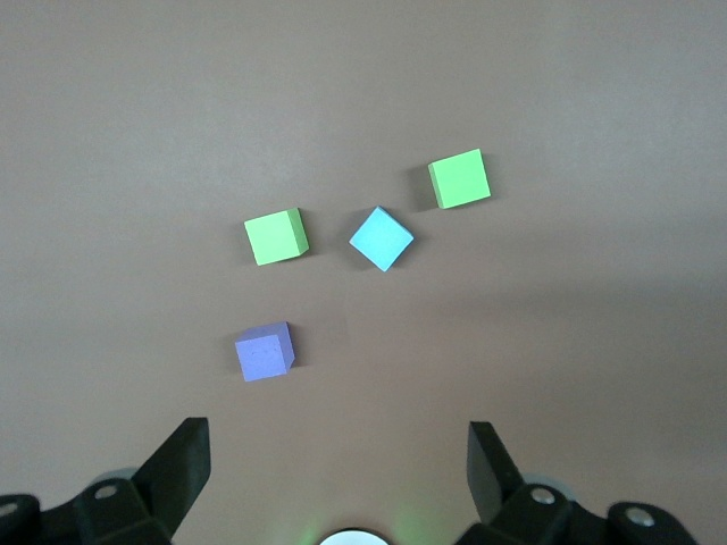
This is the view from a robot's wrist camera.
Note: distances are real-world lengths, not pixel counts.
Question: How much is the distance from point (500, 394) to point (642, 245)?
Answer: Around 29.6 cm.

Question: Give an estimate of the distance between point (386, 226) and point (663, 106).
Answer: Around 40.6 cm.

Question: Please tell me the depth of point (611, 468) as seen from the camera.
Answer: Around 68.8 cm.

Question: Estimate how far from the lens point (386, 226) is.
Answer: Around 56.5 cm.

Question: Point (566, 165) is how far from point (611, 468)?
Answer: Around 47.7 cm.

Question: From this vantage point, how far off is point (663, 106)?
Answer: Around 58.2 cm.

